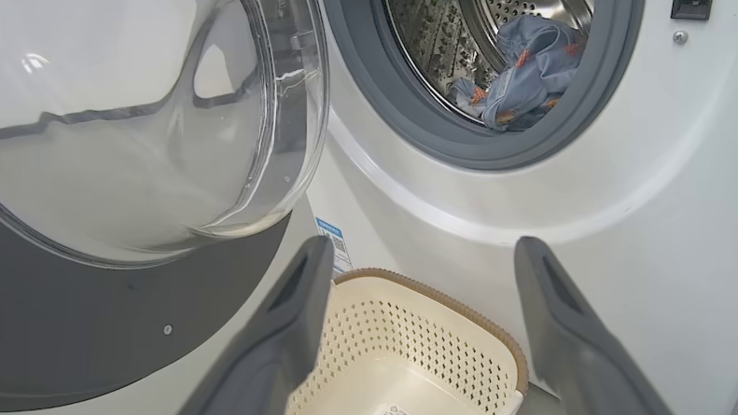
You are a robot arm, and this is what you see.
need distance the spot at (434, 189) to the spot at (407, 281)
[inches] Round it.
5 inches
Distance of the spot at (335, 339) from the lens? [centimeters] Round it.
61 centimeters
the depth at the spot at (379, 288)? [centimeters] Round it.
60 centimeters
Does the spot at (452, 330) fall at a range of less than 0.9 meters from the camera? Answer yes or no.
yes
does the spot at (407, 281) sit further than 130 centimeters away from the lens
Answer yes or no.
no
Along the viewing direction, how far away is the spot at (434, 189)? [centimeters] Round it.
51 centimeters
